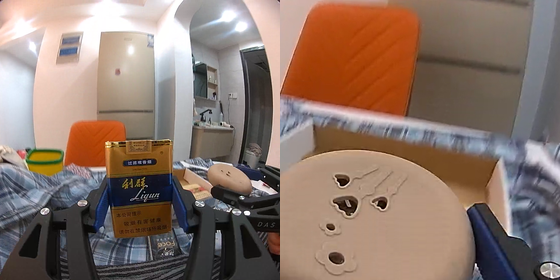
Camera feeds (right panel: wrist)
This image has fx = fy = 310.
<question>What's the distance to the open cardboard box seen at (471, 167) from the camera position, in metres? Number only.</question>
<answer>0.362</answer>
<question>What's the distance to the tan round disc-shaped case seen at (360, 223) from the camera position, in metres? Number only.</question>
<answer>0.091</answer>
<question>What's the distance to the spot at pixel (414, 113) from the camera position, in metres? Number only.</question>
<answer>1.186</answer>
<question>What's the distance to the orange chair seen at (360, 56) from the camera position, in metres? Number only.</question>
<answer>0.696</answer>
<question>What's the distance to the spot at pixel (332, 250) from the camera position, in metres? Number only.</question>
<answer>0.081</answer>
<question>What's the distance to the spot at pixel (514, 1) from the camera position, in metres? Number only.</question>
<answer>0.966</answer>
